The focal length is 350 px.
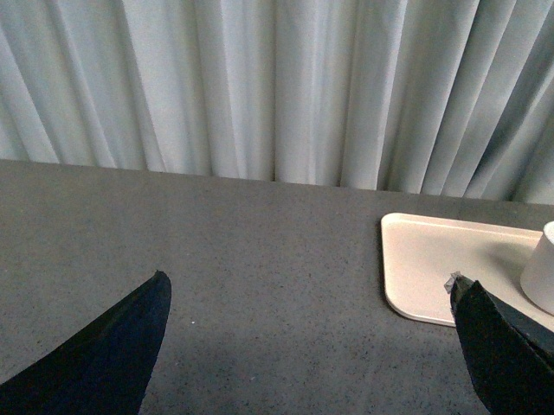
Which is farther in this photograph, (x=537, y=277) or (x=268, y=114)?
(x=268, y=114)

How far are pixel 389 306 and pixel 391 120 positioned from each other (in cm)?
35.9

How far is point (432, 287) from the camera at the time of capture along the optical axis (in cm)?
44.1

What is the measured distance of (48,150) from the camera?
2.379ft

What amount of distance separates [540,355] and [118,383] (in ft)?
0.288

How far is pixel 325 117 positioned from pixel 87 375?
62.2cm

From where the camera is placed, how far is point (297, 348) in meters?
0.360

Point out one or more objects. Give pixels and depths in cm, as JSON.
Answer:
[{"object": "mug", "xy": [540, 277], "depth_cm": 40.3}]

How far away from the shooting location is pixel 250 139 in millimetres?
676

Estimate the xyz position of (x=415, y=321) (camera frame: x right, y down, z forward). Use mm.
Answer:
(160, 125, 395)

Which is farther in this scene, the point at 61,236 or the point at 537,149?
the point at 537,149

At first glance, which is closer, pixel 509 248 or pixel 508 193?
pixel 509 248

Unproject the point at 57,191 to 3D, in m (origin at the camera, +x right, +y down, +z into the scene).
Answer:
(-0.418, -0.040, 0.654)

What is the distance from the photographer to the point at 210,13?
1.730 feet

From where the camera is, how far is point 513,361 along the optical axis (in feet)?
0.246

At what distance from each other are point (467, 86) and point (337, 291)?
37.8cm

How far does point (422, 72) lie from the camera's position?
0.559 metres

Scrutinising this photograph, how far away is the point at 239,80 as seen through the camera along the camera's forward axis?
0.602 meters
